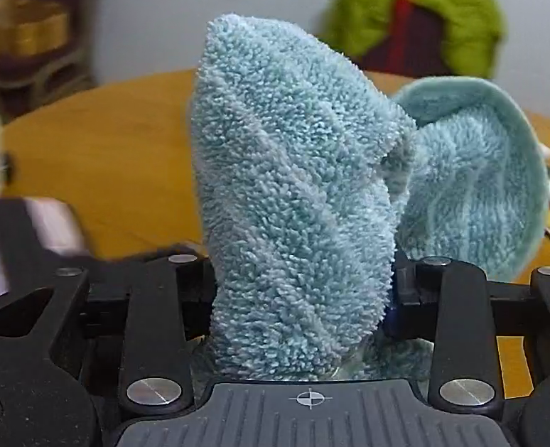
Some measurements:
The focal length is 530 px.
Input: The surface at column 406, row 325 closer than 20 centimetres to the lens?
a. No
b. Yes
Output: b. Yes
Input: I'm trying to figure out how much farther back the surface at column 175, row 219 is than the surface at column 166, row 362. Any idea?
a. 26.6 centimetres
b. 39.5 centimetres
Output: a. 26.6 centimetres
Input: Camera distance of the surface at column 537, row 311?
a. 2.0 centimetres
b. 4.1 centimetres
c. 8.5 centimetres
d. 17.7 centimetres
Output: c. 8.5 centimetres
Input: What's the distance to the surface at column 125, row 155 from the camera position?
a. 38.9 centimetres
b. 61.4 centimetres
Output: a. 38.9 centimetres
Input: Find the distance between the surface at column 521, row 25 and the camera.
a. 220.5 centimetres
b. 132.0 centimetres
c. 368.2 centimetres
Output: b. 132.0 centimetres
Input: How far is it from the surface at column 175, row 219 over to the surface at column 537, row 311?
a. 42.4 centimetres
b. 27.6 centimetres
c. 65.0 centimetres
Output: b. 27.6 centimetres
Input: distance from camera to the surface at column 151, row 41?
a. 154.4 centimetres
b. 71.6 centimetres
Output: a. 154.4 centimetres
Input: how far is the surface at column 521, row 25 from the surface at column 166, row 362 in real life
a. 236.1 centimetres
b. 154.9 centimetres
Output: b. 154.9 centimetres
